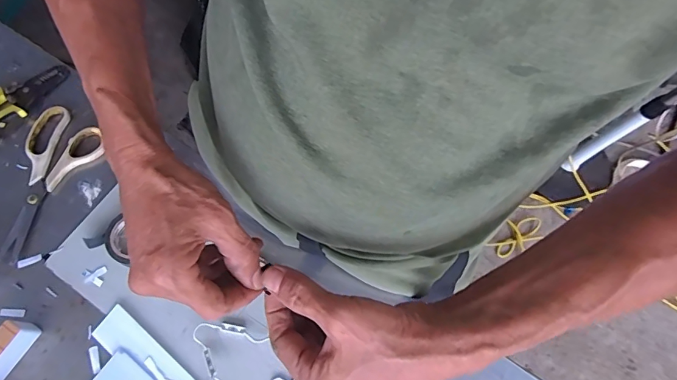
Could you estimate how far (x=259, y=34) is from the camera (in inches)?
10.27

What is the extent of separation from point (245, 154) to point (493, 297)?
186 mm

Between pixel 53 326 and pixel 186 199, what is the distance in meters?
0.273

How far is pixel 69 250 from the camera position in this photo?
433mm

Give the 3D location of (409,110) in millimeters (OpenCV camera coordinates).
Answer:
(39, -46, 253)

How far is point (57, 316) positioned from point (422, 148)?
40.3 centimetres

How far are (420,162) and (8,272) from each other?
0.438 m

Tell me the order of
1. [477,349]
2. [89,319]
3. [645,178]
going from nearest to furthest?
1. [477,349]
2. [645,178]
3. [89,319]

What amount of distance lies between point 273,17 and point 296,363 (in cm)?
22.2

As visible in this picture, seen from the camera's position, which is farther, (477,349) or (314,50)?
(477,349)

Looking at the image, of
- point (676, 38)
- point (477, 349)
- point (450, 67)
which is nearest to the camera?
point (676, 38)

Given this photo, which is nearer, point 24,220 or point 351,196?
point 351,196

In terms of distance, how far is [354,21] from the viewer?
0.761 ft

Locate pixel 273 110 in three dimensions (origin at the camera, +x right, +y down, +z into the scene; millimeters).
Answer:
(-40, -48, 258)

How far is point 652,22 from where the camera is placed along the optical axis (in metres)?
0.193

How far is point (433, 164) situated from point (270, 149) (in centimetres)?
10.3

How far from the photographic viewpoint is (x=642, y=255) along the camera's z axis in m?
0.279

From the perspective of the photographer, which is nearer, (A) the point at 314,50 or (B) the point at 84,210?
(A) the point at 314,50

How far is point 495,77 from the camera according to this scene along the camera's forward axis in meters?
0.242

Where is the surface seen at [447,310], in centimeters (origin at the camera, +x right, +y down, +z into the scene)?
(6.7, 7.6, 28.9)

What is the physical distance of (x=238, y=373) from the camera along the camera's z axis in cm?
41.6

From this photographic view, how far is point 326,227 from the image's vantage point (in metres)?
0.317

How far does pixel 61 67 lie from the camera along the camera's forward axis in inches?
20.15
